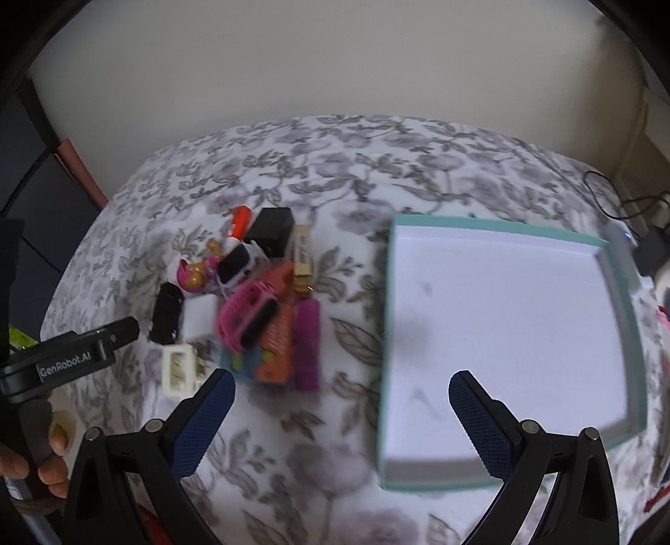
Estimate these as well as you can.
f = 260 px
To crop this photo so the white charger block @ (x=198, y=318) is cut out but the gold bar stays in, which side should be trimmed: right or left?
left

Excluding the object nearer the left edge of the view, which one remains, the black toy car or the gold bar?
the gold bar

If you guide a person sharing the camera's view toward the black toy car by clock directions, with 12 straight ahead, is it closer to 9 o'clock or 3 o'clock?
9 o'clock

Once the photo is flipped top to bottom, which side of the frame holds the white charger block @ (x=198, y=318), right or left?
left

